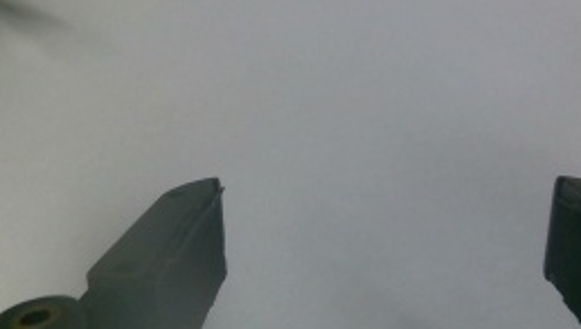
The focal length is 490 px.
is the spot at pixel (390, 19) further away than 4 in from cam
Yep

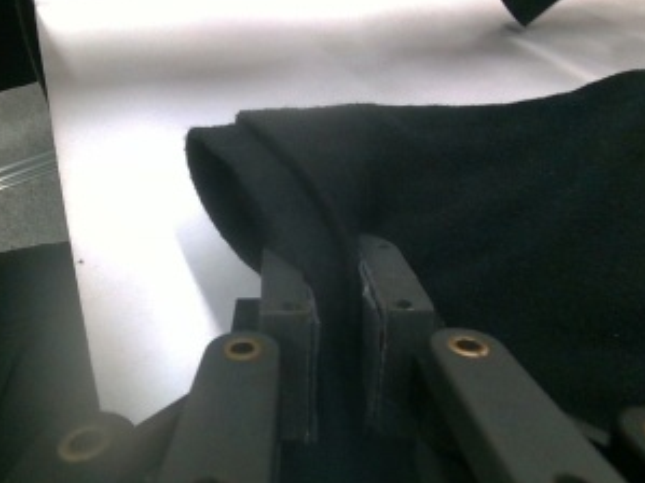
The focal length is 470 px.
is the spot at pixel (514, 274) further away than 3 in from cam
Yep

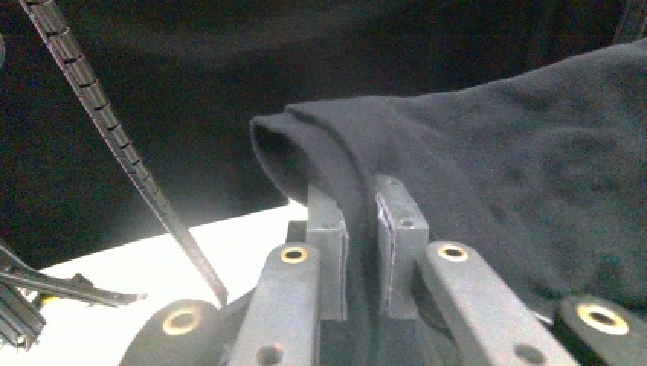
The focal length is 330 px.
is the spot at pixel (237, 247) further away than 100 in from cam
Nope

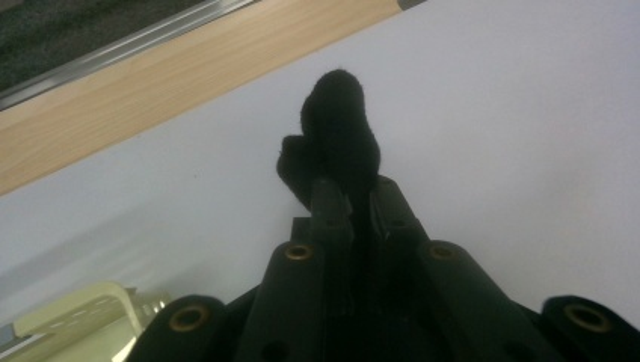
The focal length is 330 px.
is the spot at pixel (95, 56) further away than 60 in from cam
Nope

